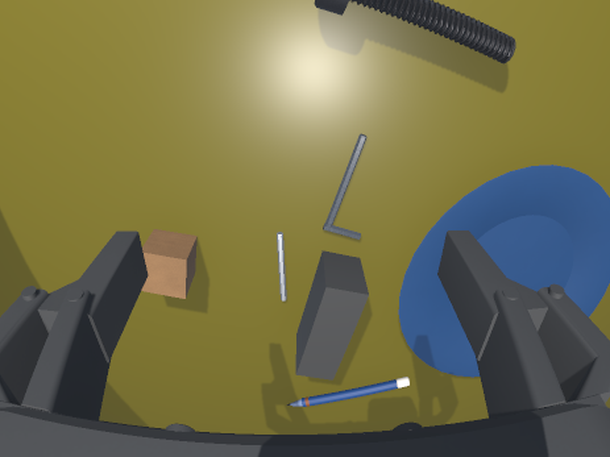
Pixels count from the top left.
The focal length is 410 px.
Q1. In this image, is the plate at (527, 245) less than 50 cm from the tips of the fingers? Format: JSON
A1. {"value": true}

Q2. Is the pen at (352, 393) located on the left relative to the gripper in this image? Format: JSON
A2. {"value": false}

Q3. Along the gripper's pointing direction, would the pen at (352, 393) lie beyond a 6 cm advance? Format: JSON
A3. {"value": true}

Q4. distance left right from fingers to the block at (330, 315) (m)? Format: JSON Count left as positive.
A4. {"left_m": -0.025}

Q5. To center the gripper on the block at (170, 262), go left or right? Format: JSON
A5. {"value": "left"}

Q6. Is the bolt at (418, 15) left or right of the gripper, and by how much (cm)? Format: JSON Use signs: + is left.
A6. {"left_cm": -7.4}

